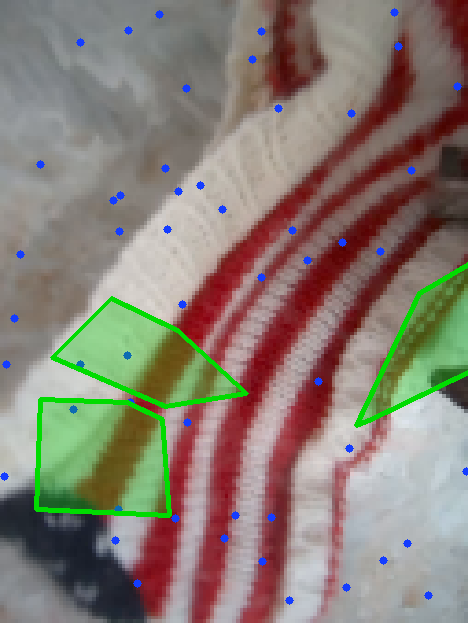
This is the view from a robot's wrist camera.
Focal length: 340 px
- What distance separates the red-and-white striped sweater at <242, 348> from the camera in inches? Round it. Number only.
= 3
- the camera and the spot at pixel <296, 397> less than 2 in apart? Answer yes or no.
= No.
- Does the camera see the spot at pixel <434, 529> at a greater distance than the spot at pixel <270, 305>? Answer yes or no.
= Yes.
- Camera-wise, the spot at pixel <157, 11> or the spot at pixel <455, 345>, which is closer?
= spot at pixel <157, 11>
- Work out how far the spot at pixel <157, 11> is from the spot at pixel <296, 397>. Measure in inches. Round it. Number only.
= 4
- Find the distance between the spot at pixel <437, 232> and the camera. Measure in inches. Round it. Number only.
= 4
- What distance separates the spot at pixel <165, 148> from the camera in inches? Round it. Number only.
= 3
